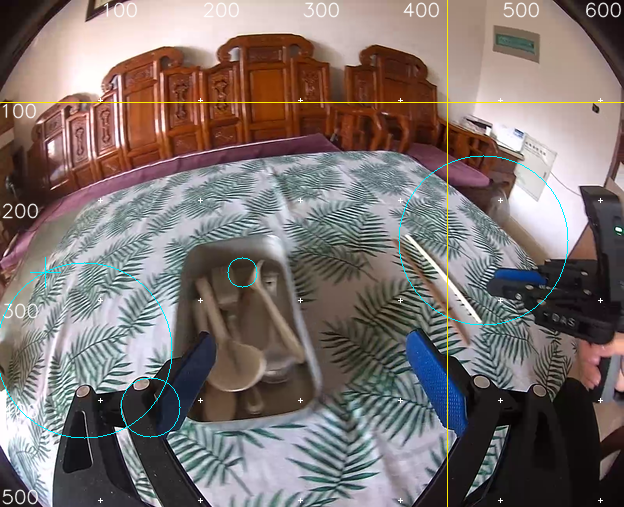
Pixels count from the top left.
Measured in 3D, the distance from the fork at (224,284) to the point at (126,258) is 8.7 inches.
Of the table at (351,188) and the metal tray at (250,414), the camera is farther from the table.
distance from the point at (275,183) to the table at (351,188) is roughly 6.7 inches
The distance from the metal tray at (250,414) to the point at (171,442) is 3.5 inches.
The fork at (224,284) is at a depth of 11.0 inches.
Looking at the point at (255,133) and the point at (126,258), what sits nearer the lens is the point at (126,258).
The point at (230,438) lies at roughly 6.6 inches from the camera.
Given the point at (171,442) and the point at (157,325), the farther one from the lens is the point at (157,325).
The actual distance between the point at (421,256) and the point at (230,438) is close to 14.1 inches.
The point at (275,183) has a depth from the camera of 20.2 inches.
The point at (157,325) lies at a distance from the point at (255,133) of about 45.7 inches.
